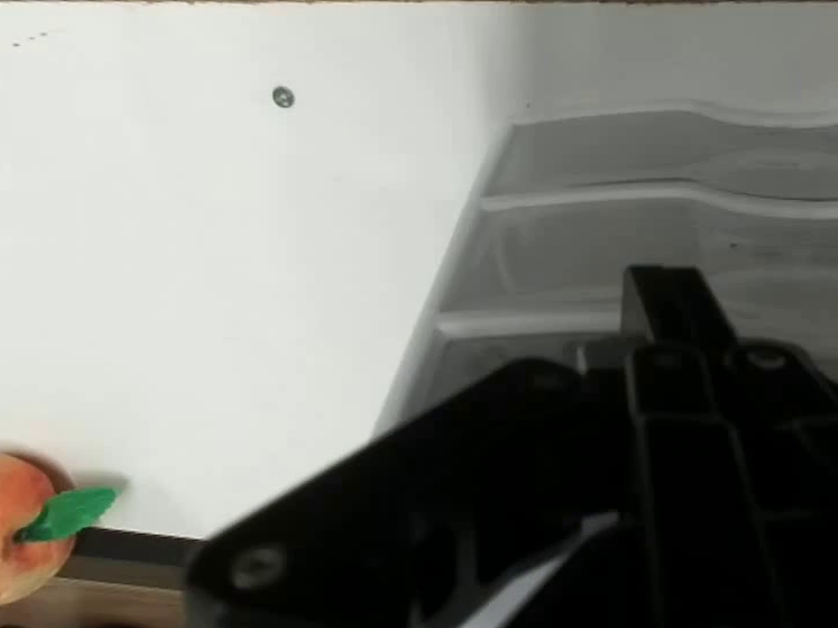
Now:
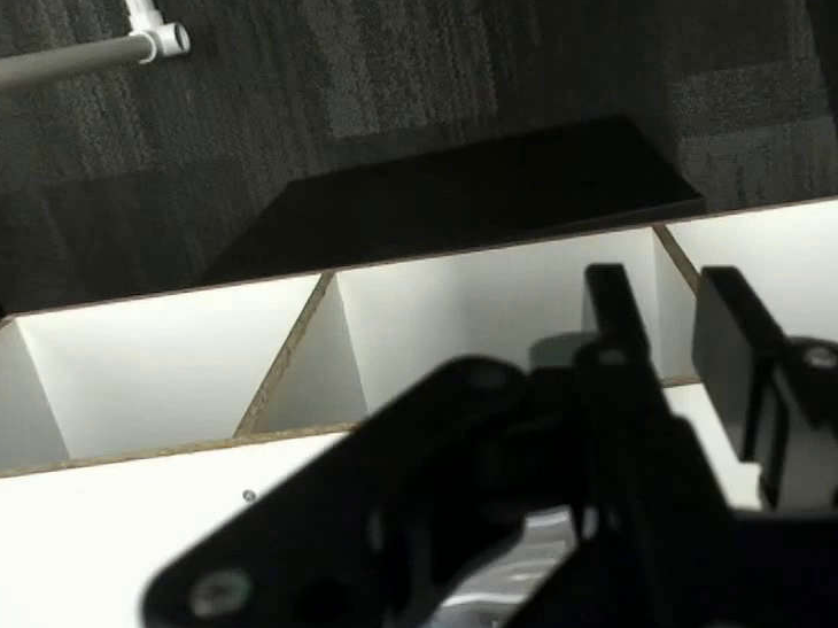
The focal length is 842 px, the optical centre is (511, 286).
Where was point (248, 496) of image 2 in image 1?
[282, 98]
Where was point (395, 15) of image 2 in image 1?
out of view
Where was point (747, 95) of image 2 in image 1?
out of view
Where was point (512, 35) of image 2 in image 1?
out of view
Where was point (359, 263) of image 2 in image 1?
out of view
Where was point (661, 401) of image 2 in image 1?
on the gripper
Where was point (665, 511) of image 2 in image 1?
on the gripper
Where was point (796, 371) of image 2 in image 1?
on the gripper
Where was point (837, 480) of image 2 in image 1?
on the gripper
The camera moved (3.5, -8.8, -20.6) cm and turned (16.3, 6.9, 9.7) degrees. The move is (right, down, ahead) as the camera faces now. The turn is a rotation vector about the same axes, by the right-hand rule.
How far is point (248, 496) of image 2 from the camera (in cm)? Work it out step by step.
Same point in image 1: (282, 98)
Lens distortion: small
With the camera's turn undone = (282, 98) rotated by (-16.3, -6.9, -9.7) degrees = (164, 388)
Disparity in y = 388 - 496 = -108 px
Pixels from centre = 388 - 286 = 102 px
Depth = (focal length * move down - pixels from centre * move ahead) / disparity = (842 * (-8.8) - 102 * (-20.6)) / (-108) = (-7409.6 - (-2101.2)) / (-108) = -5308.4 / (-108) = 49.2 cm
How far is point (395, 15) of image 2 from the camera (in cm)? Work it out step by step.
Same point in image 1: out of view, so can't triangulate
Depth ~ 115.3 cm
